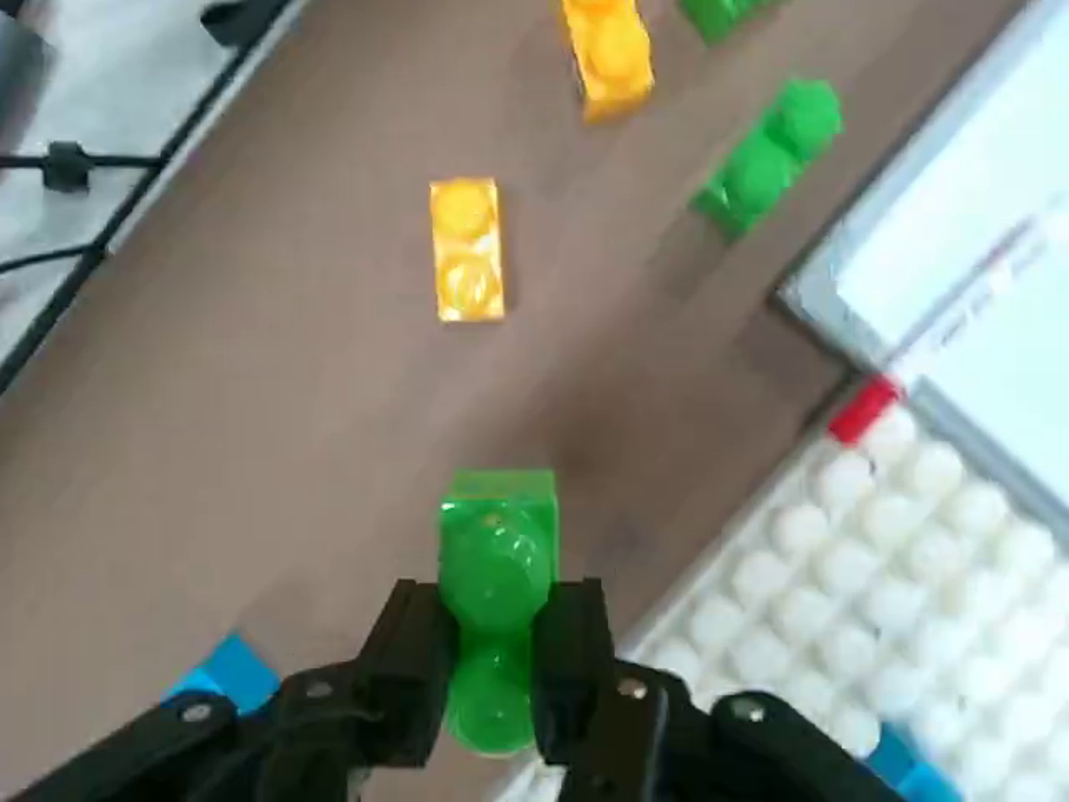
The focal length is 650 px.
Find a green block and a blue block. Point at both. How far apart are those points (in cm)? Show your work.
Green block: at (799, 126), depth ≈ 27.5 cm
Blue block: at (231, 672), depth ≈ 33.8 cm
Offset across the image ≈ 37.8 cm
Depth offset = 33.8 − 27.5 = 6.3 cm
Straight-line distance = √(offset across the image² + depth offset²) = √(37.8² + 6.3²) = 38.3 cm
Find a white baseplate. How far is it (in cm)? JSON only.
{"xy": [881, 588], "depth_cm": 32.0}
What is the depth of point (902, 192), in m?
0.306
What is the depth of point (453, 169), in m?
0.331
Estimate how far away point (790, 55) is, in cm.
32.4
